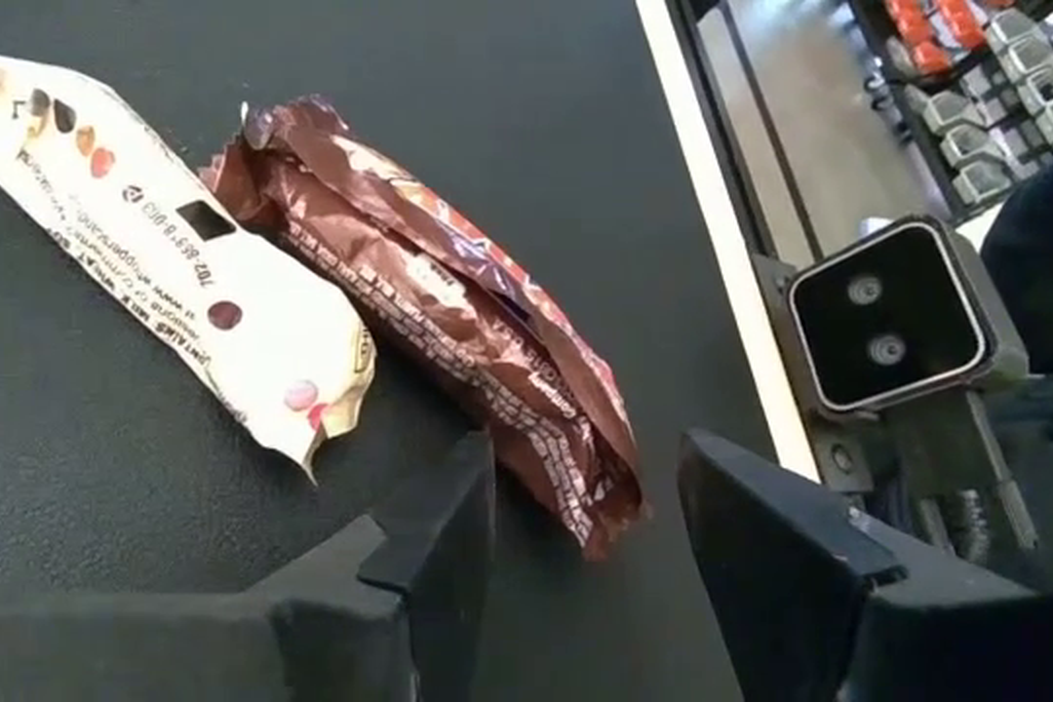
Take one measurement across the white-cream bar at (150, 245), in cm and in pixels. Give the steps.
Actual size ≈ 2.0 cm
Opposite edges: (107, 290), (206, 188)
Size in the image = √((206 − 107)² + (290 − 188)²) = 142 px
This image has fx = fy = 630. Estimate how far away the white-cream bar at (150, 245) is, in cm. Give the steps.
Distance from the camera = focal length × actual size ÷ size in the image = 630 × 2.0 ÷ 142 = 8.9 cm
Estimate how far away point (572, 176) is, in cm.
14.7
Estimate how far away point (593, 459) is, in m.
0.103
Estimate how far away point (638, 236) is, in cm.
15.3
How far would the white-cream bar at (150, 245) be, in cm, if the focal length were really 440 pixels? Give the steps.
Distance from the camera = focal length × actual size ÷ size in the image = 440 × 2.0 ÷ 142 = 6.2 cm
